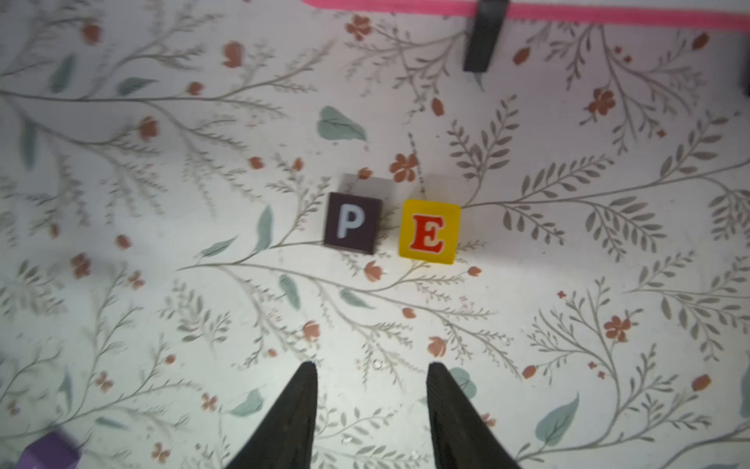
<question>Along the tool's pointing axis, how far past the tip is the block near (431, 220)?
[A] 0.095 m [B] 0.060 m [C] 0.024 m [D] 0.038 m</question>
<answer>B</answer>
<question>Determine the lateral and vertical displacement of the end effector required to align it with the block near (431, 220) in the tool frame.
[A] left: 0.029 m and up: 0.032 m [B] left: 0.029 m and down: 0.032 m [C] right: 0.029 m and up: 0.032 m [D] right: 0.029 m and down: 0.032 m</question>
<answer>C</answer>
